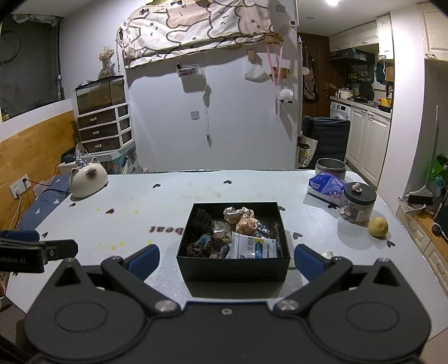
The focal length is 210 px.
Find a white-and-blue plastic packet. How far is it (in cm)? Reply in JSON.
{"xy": [252, 248], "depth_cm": 37.1}
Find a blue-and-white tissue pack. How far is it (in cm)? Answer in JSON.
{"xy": [326, 186], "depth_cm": 57.0}
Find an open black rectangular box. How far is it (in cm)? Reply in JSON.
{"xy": [234, 265], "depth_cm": 34.2}
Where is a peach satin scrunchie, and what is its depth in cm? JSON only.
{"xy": [246, 225], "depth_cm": 40.9}
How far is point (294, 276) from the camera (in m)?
0.373
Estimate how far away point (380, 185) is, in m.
1.735
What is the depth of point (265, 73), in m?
1.103
